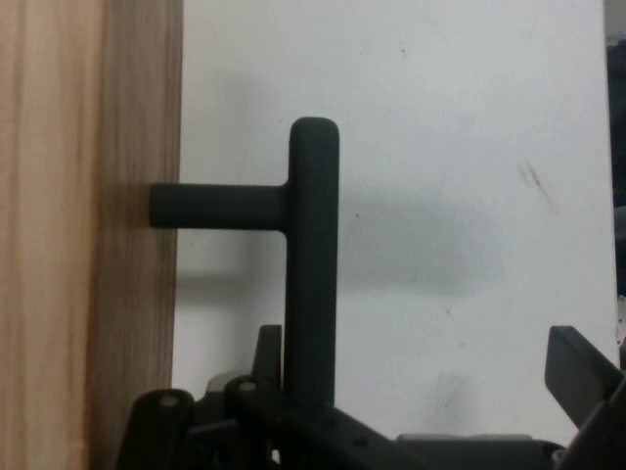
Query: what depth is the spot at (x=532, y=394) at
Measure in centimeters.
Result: The spot at (x=532, y=394) sits about 25.8 cm away.
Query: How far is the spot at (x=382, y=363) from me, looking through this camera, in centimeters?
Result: I'd estimate 25.4 cm.
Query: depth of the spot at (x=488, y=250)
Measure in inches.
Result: That's 10.3 in.
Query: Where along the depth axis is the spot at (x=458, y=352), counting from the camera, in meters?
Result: Around 0.257 m.
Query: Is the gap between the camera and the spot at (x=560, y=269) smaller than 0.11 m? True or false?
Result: false
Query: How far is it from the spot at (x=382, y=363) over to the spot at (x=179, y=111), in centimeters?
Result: ~13.7 cm
